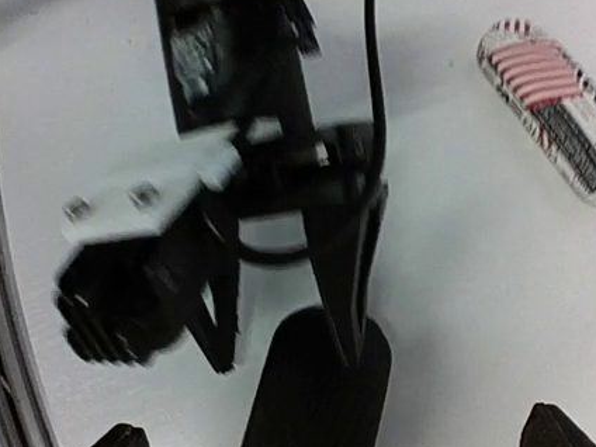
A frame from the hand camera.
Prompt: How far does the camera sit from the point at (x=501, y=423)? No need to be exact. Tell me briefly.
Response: Depth: 241 mm.

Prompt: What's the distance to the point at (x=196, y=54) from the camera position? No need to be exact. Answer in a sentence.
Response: It's about 174 mm away.

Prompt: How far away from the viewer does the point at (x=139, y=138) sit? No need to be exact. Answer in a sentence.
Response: It's roughly 295 mm from the lens.

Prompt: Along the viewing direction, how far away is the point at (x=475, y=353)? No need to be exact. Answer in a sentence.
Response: It's about 256 mm away.

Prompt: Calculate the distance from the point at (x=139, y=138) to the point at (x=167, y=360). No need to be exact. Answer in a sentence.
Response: My estimate is 140 mm.

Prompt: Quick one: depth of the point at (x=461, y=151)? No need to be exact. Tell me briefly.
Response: Approximately 305 mm.

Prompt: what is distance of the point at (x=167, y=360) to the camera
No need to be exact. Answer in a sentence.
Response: The camera is 247 mm from the point at (x=167, y=360).

